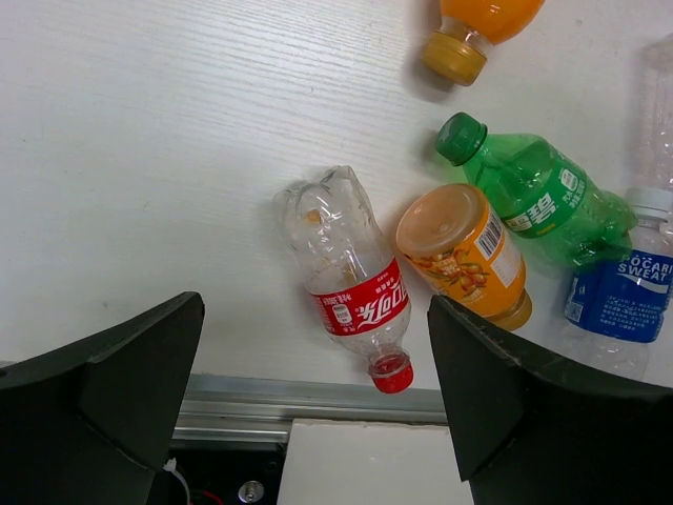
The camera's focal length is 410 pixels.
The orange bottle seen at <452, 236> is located 0.13 m from the end effector's fingertips.
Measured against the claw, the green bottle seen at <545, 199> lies right.
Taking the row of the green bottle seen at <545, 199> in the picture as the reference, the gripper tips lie below it.
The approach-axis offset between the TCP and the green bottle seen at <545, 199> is 0.12 m.
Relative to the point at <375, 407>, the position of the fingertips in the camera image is higher.
